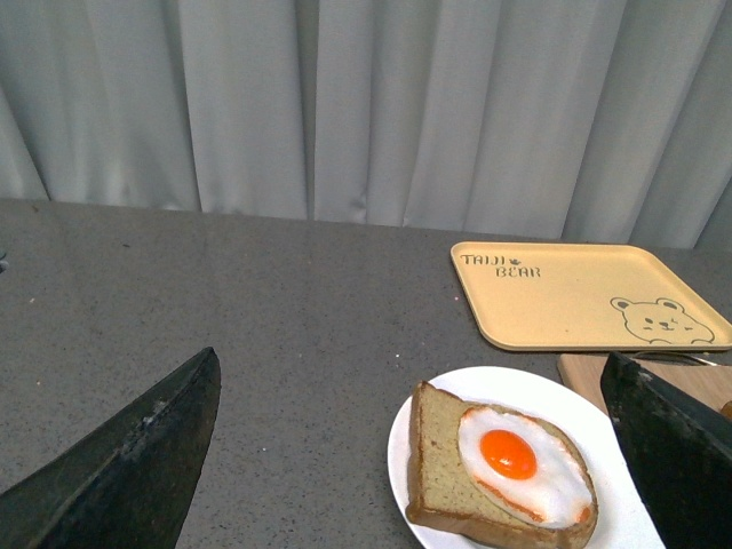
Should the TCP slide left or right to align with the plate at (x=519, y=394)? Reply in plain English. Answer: Horizontally, the plate at (x=519, y=394) is offset from the gripper to the right.
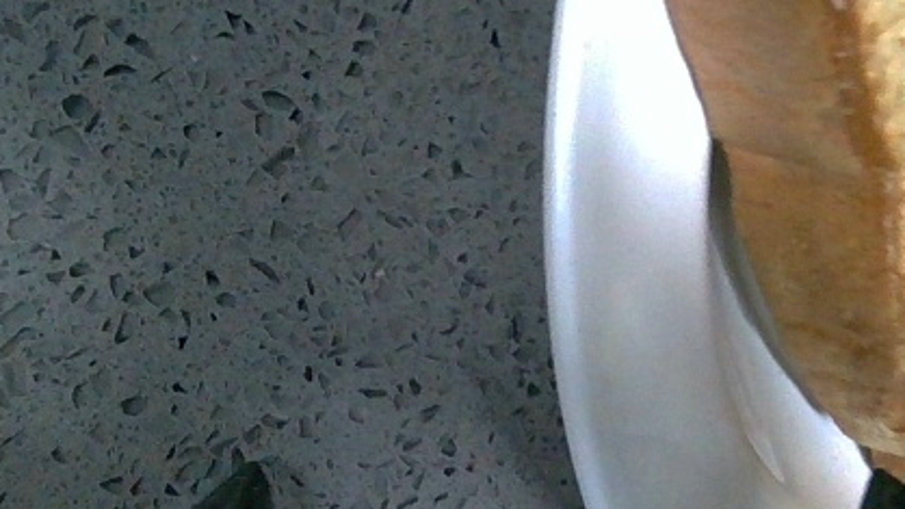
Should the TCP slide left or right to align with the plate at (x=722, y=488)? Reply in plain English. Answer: Horizontally, the plate at (x=722, y=488) is offset from the gripper to the right.
